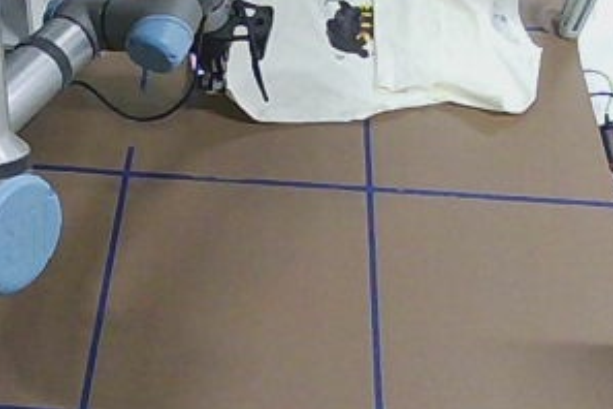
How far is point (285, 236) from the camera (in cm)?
118.4
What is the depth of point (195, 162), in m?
1.266
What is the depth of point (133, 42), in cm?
95.5
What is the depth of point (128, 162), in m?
1.266
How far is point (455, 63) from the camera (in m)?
1.392
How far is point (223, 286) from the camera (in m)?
1.133
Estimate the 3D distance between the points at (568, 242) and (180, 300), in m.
0.605
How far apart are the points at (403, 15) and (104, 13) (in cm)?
69.5
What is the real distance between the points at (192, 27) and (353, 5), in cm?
61.2
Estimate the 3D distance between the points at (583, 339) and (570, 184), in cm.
27.9
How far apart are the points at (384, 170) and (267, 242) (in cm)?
24.3
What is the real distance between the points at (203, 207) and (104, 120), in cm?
25.1
